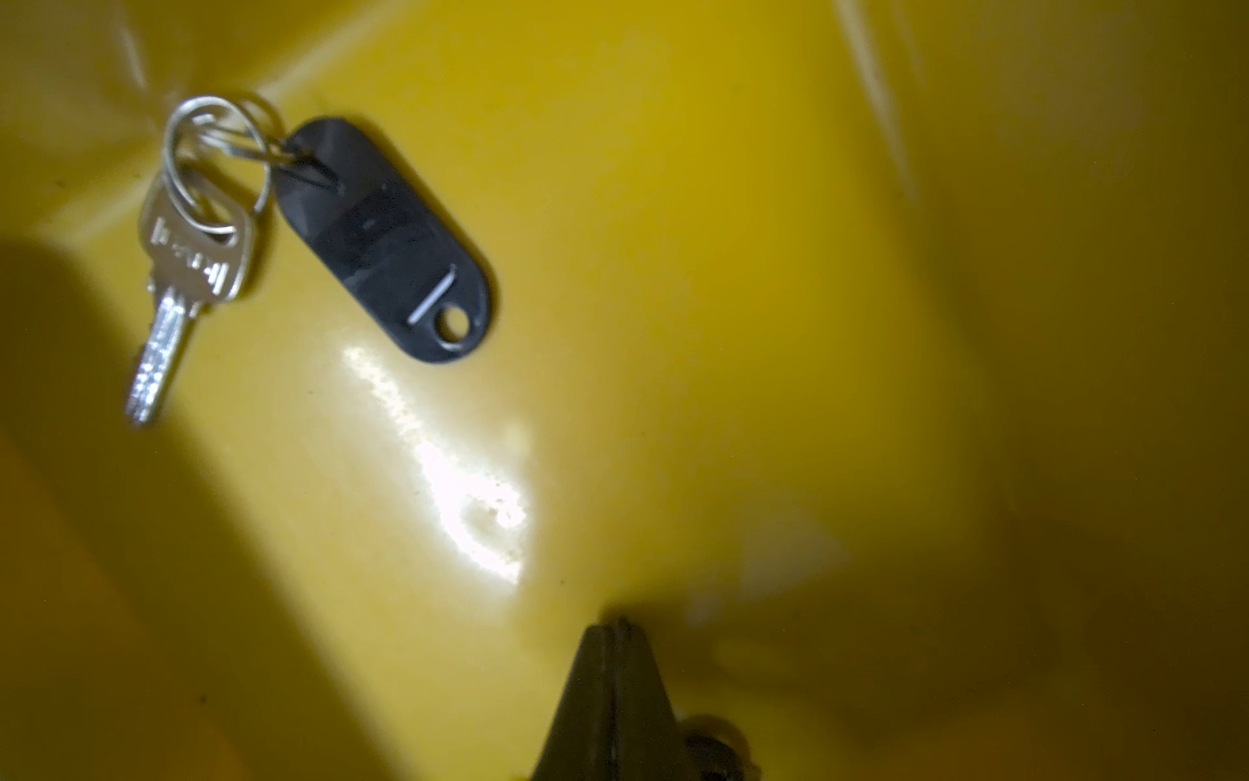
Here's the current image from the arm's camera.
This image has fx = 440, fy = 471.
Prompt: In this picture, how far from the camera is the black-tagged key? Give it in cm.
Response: Roughly 8.4 centimetres.

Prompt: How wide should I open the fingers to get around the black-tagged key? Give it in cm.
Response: Roughly 2.2 centimetres.

